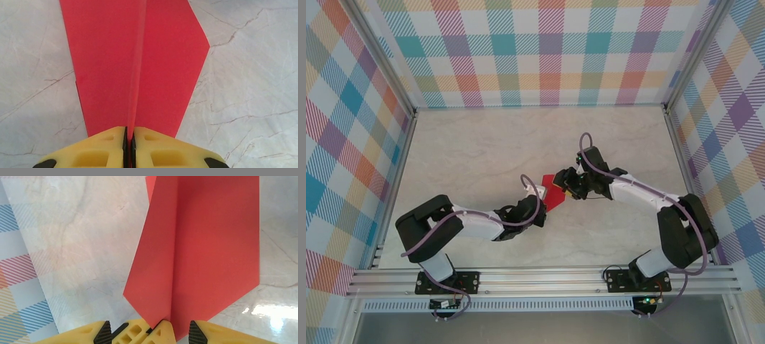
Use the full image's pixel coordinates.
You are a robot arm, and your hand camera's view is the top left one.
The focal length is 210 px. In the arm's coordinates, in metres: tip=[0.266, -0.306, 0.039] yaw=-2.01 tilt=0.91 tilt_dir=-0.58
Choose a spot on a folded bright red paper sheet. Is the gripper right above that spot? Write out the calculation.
Folded bright red paper sheet: pixel (136, 33)
Going straight down, the gripper lands at: (121, 140)
Gap right in the image ~ 0.009 m
Gap up in the image ~ 0.067 m
Image right, in the arm's axes = (cos(yaw), sin(yaw)) = (cos(-2.01), sin(-2.01)) = (-0.425, -0.905)
Image up, in the arm's axes = (-sin(yaw), cos(yaw)) = (0.905, -0.425)
Move = gap right * image right + gap up * image up = 0.009 * (-0.425, -0.905) + 0.067 * (0.905, -0.425) = (0.057, -0.037) m
New position = tip + move = (0.266, -0.306) + (0.057, -0.037) = (0.323, -0.343) m
Distance to move = sqrt(0.057**2 + (-0.037)**2) = 0.068 m
Lined up (within 0.02 m)? 0.068 >= 0.02, so no
